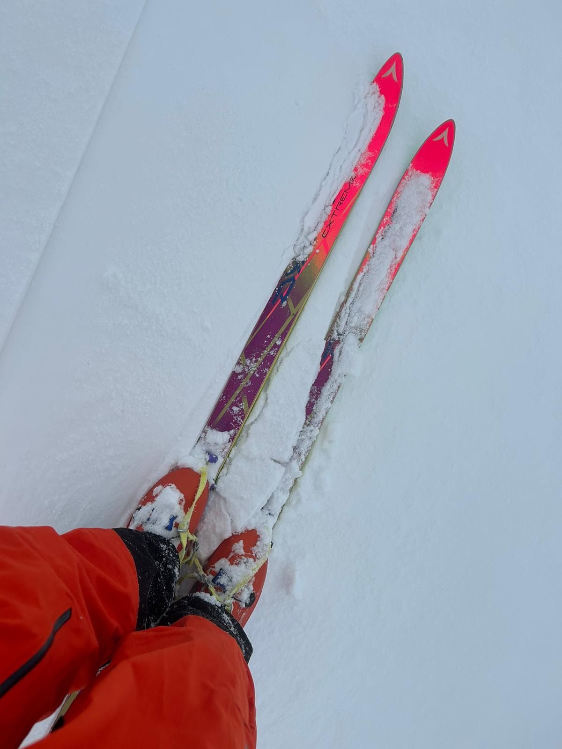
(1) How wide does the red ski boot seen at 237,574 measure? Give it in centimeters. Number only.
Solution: 10.9
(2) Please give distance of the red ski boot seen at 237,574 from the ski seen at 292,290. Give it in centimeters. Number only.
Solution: 52.5
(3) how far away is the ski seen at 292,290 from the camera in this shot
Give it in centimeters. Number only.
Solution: 98.8
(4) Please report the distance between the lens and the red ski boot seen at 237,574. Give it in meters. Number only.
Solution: 0.919
